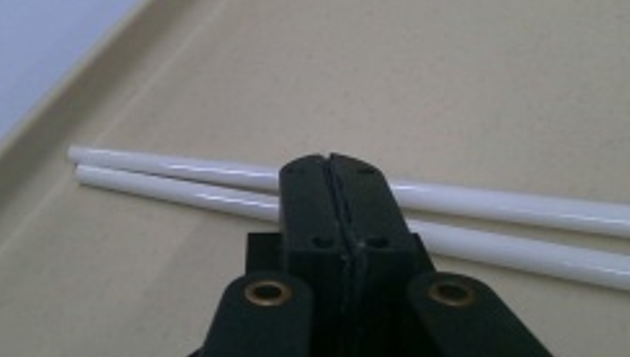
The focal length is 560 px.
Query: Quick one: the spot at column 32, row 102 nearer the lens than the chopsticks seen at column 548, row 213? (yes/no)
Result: no
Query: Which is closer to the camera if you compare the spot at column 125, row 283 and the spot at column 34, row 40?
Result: Should be the spot at column 125, row 283.
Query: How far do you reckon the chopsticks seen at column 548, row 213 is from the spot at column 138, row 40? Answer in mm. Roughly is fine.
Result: Approximately 96 mm.
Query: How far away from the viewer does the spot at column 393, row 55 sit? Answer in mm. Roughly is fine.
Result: The depth is 132 mm.
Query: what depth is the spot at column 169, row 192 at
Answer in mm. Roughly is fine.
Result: That's 115 mm.
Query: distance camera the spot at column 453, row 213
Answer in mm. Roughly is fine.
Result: I'd say 114 mm.
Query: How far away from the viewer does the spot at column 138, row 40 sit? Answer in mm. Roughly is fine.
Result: Maybe 128 mm.
